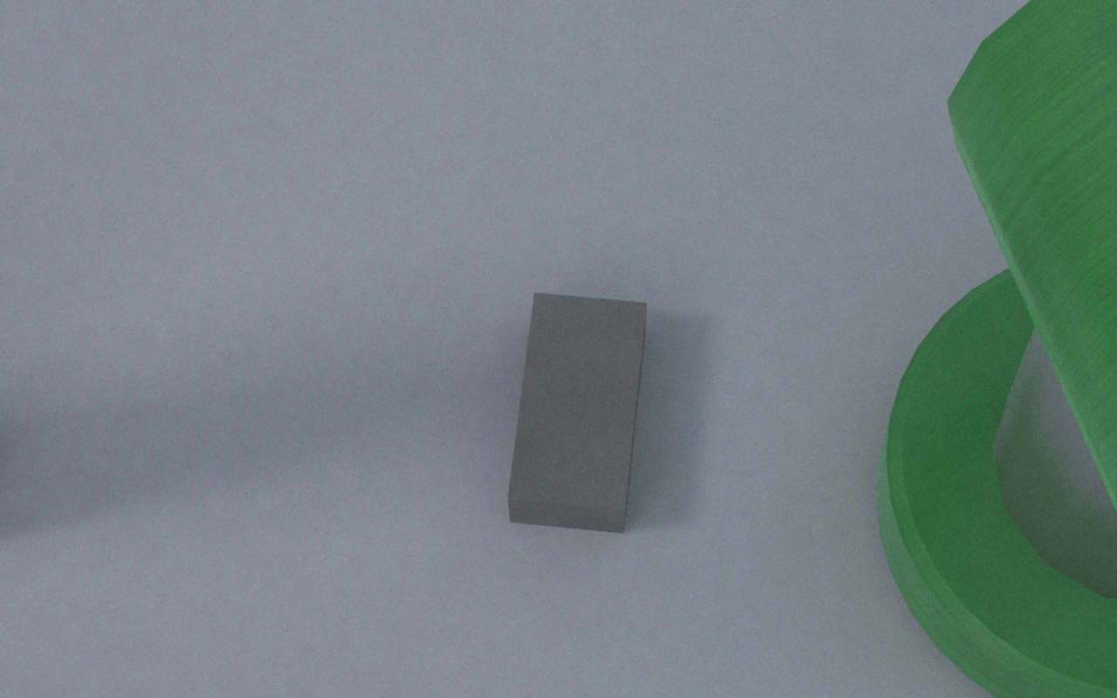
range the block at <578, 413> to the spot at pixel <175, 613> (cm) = 13.0
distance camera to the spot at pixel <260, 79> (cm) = 74.2
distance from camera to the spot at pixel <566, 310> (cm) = 68.4
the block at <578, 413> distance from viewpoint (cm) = 67.0
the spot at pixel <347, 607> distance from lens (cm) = 66.7
